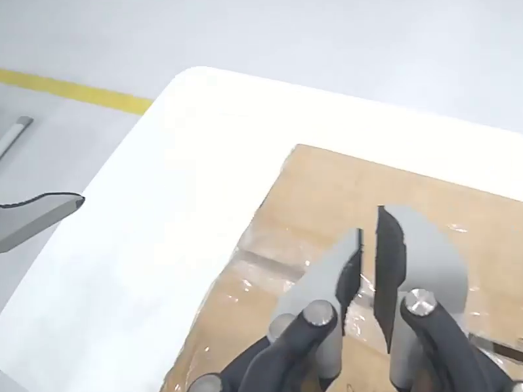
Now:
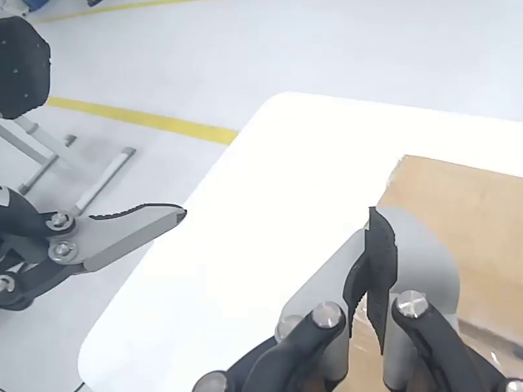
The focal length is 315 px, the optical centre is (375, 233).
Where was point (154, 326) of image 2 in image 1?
[66, 308]
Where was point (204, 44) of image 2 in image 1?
[110, 0]
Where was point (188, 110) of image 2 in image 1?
[91, 75]
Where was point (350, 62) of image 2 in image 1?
[275, 32]
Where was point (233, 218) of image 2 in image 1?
[144, 198]
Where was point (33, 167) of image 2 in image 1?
out of view
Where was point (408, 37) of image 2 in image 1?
[337, 9]
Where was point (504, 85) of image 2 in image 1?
[428, 67]
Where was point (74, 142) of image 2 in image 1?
out of view
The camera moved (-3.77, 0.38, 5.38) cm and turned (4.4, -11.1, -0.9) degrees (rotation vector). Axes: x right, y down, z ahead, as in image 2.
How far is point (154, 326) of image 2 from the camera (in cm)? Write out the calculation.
In image 1: (66, 308)
Lens distortion: too large to triangulate
Estimated depth ≈ 43.2 cm
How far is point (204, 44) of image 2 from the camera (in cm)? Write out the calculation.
In image 1: (110, 0)
Lens distortion: too large to triangulate
Estimated depth ≈ 216.5 cm
